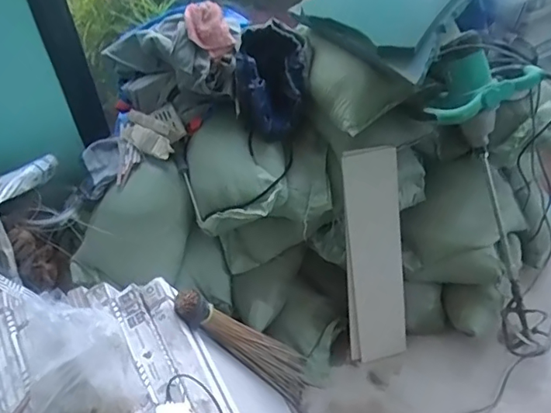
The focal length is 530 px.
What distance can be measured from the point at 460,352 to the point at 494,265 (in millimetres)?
252

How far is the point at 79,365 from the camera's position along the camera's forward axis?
821 millimetres

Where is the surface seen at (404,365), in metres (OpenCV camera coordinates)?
(0.348, 0.428, 1.416)

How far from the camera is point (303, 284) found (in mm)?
1466

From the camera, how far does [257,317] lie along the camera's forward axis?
1358mm

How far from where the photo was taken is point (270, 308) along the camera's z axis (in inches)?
53.92

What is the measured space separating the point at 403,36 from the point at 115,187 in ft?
2.731

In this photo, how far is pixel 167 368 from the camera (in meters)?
0.857

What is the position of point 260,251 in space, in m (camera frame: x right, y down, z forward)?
(-0.040, 0.119, 1.379)

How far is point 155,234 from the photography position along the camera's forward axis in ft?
4.243

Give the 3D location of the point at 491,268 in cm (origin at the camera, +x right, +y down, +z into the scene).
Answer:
(56.8, 16.4, 138.1)

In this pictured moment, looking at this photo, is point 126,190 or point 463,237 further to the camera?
point 463,237

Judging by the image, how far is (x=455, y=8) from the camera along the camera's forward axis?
128.4 centimetres

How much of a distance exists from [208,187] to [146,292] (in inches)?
14.63

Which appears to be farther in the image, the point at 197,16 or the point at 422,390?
the point at 422,390

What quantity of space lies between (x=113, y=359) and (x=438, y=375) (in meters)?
0.917

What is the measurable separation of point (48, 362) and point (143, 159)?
0.578 metres

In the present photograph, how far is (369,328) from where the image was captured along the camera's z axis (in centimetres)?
144.1

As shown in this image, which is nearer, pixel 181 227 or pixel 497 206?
pixel 181 227

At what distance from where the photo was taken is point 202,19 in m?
1.226

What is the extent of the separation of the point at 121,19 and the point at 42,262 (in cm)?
88.8
